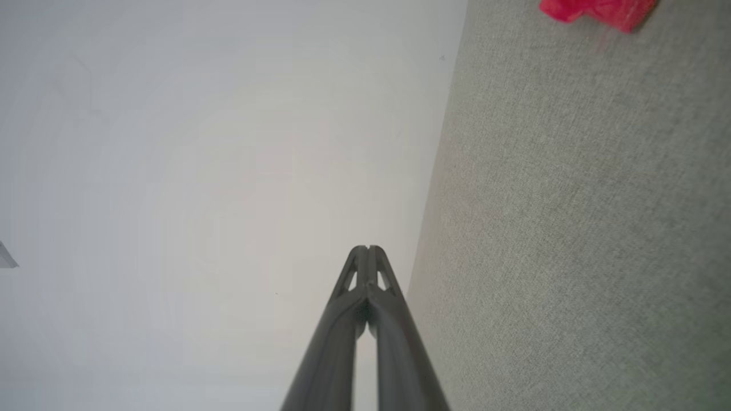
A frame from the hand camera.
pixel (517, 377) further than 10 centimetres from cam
Yes
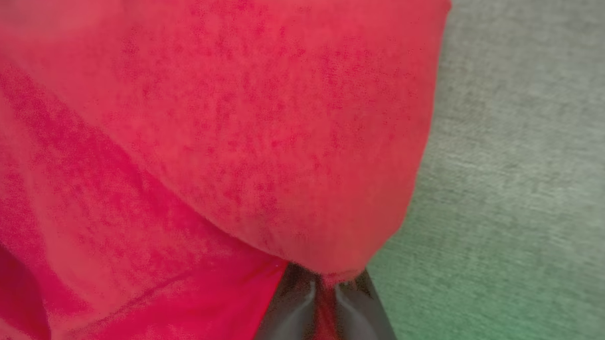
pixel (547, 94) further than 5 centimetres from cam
Yes
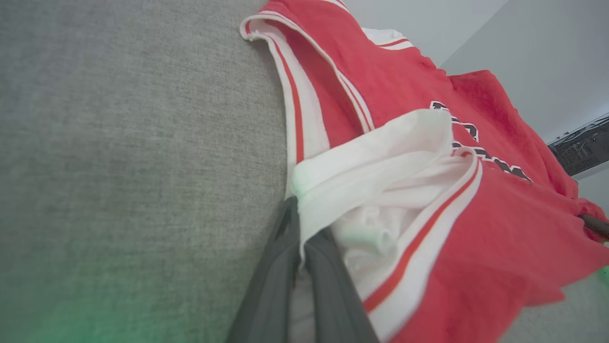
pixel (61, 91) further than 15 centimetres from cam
No
